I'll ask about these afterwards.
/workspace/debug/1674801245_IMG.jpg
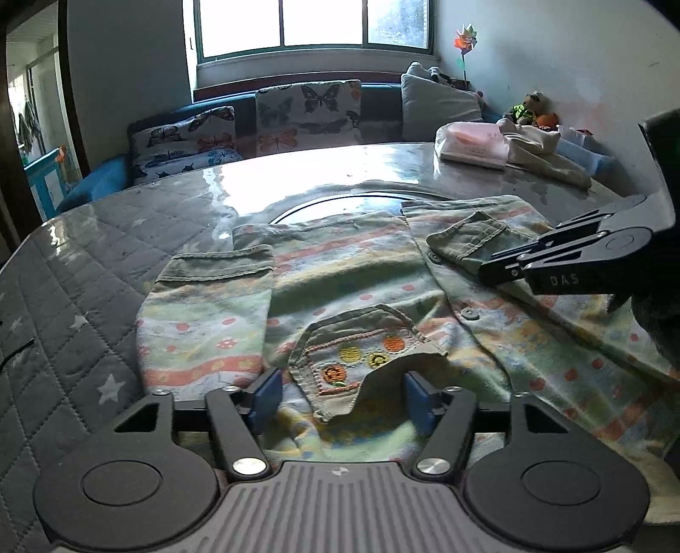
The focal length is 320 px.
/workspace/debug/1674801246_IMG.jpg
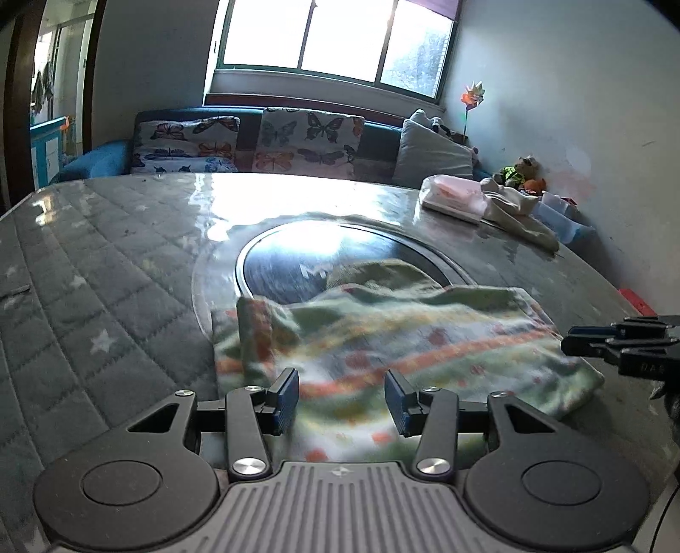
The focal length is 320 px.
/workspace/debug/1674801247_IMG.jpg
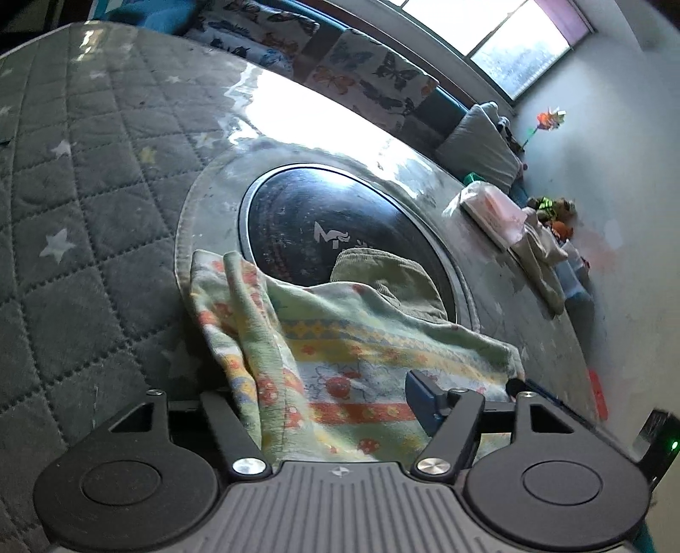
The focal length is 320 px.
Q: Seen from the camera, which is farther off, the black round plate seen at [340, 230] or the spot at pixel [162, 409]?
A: The black round plate seen at [340, 230]
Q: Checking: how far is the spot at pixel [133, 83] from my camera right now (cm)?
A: 22.5 centimetres
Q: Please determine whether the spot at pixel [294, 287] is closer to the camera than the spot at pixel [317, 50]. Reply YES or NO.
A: YES
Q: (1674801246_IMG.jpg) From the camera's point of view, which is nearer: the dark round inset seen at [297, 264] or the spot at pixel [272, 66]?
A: The dark round inset seen at [297, 264]
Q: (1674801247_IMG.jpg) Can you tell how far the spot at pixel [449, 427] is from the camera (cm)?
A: 7.6 centimetres
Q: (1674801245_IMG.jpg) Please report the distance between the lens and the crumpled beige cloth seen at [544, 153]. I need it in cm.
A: 49.2 centimetres
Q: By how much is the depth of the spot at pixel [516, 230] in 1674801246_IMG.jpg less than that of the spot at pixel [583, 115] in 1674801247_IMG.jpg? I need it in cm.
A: 101.0 centimetres
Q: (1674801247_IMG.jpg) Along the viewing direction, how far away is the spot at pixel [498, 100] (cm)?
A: 214.4 centimetres
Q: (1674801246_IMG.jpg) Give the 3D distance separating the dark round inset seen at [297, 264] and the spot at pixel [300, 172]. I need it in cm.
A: 154.5 centimetres
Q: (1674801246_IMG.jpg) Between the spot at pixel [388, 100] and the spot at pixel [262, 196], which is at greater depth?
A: The spot at pixel [388, 100]
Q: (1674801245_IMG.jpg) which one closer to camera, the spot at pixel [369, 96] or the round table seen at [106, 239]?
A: The round table seen at [106, 239]
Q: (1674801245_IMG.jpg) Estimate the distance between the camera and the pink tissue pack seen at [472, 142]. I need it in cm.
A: 45.3 centimetres
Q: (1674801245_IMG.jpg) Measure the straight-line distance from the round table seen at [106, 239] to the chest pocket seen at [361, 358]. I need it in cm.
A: 35.8 centimetres
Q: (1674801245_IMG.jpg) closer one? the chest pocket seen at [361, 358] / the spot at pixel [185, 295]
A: The chest pocket seen at [361, 358]
